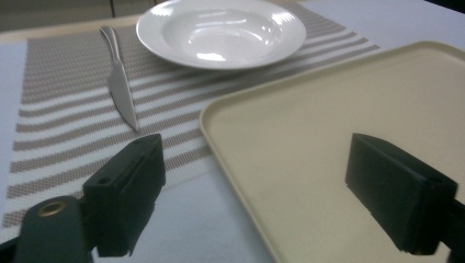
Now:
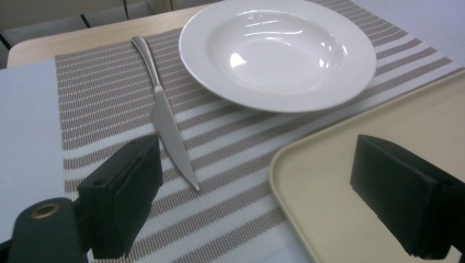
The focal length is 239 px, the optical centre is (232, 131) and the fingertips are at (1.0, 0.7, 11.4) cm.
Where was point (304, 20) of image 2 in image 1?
[247, 11]
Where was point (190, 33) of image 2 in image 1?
[148, 19]
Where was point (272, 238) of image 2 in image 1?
[197, 166]
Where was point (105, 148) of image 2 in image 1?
[61, 104]
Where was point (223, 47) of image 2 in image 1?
[177, 32]
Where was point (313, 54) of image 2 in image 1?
[254, 35]
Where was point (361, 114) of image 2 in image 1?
[290, 77]
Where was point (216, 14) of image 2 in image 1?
[173, 9]
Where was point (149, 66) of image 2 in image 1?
[112, 46]
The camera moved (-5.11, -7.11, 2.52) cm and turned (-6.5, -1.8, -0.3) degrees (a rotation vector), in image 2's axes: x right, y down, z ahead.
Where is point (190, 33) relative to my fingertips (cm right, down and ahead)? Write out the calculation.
Match in image 1: (148, 19)
Lens distortion: small
Corrected for the turn = (148, 19) rotated by (6.5, 1.8, 0.3) degrees = (152, -15)
Parallax in y = -15 - 33 = -48 px
Pixels from centre = -15 - 131 = -146 px
Depth = (focal length × move down - pixels from centre × move ahead) / parallax = (239 × (-7.11) - (-146) × 2.52) / (-48) = (-1699.29 - (-367.92)) / (-48) = -1331.37 / (-48) = 27.7 cm
Right of the camera = (x - centre x) × depth / focal length = (190 - 232) × 27.7 / 239 = -4.9 cm
Down from the camera = (y - centre y) × depth / focal length = (33 - 131) × 27.7 / 239 = -11.4 cm
Offset = (right, down, depth) - fingertips = (-4.9, -11.4, 27.7) - (1.0, 0.7, 11.4) = (-5.9, -12.1, 16.3) cm
If I closed now, would that point be between the fingertips? no
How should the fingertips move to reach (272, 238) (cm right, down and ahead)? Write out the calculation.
Match in image 1: (197, 166)
Lens distortion: small
Corrected for the turn = (197, 166) rotated by (6.5, 1.8, 0.3) degrees = (205, 138)
Parallax in y = 138 - 238 = -100 px
Pixels from centre = 138 - 131 = 7 px
Depth = (focal length × move down - pixels from centre × move ahead) / parallax = (239 × (-7.11) - 7 × 2.52) / (-100) = (-1699.29 - 17.64) / (-100) = -1716.93 / (-100) = 17.2 cm
Right of the camera = (x - centre x) × depth / focal length = (272 - 232) × 17.2 / 239 = 2.9 cm
Down from the camera = (y - centre y) × depth / focal length = (238 - 131) × 17.2 / 239 = 7.7 cm
Offset = (right, down, depth) - fingertips = (2.9, 7.7, 17.2) - (1.0, 0.7, 11.4) = (1.9, 7.0, 5.8) cm
If I closed now, would that point be between the fingertips? no
